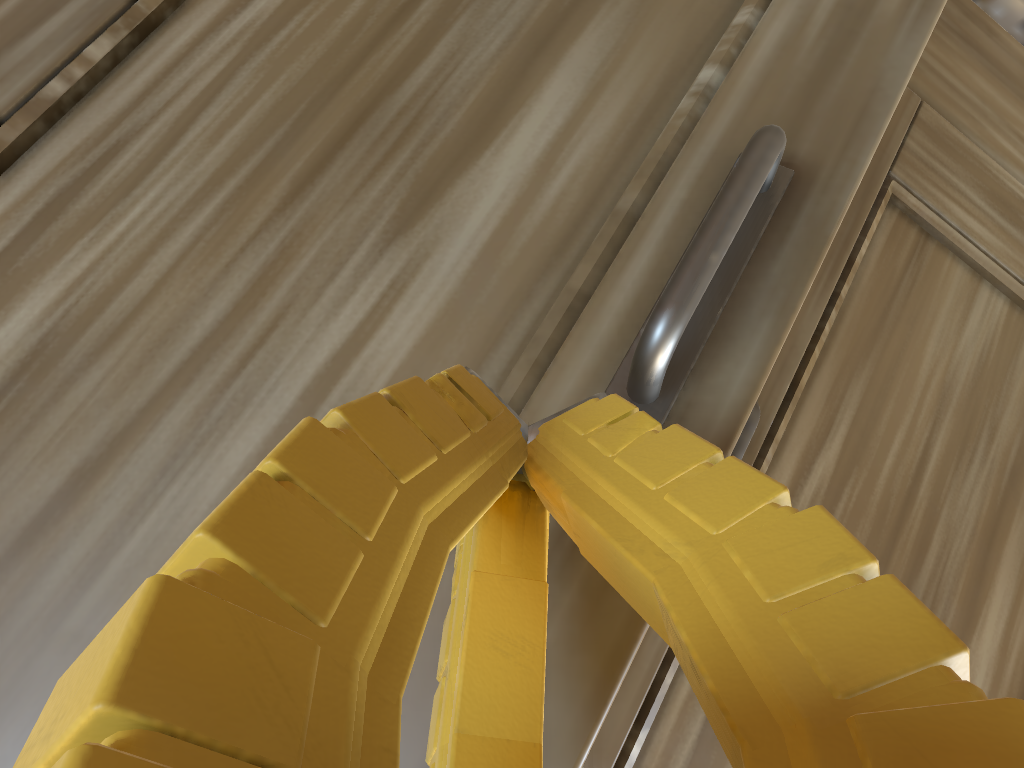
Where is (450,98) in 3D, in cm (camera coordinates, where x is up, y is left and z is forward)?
(10.5, 2.3, 25.4)

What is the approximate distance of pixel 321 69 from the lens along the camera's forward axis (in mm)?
265

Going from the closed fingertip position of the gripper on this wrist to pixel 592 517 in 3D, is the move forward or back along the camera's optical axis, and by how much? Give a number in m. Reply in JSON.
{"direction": "back", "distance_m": 0.033}

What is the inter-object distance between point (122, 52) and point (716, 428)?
27.2 cm

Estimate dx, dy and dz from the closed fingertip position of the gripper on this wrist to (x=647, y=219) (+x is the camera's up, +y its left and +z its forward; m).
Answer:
(0.066, -0.041, 0.078)

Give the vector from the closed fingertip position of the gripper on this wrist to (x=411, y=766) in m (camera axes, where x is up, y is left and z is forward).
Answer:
(-0.072, 0.024, 0.021)

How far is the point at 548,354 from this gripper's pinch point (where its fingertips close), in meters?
0.068

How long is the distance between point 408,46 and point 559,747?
24.6 cm

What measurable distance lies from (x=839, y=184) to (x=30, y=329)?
26.3cm

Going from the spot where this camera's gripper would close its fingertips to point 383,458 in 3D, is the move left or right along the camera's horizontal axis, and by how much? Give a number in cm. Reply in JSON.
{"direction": "left", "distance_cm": 1.7}

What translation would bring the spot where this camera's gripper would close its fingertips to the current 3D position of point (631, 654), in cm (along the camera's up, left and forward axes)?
(-4.9, -2.7, 2.7)

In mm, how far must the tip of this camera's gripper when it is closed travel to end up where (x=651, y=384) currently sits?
54

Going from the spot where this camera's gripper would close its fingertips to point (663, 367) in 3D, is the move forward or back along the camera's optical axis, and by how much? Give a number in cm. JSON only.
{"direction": "forward", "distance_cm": 3.4}

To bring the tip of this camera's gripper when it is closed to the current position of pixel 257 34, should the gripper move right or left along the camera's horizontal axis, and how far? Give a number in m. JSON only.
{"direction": "left", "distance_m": 0.104}

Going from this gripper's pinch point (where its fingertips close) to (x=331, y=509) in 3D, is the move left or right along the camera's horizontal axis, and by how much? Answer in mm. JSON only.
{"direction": "left", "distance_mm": 20}

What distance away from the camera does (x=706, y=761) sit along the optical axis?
0.320m

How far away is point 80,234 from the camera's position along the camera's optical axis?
24.0 cm

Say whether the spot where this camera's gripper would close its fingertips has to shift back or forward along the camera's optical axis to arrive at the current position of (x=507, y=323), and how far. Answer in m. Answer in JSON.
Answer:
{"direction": "forward", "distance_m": 0.077}

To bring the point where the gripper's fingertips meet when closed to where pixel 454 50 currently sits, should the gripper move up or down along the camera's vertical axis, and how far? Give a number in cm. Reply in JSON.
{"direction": "up", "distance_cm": 14.3}

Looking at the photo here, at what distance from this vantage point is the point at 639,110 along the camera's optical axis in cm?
24.4
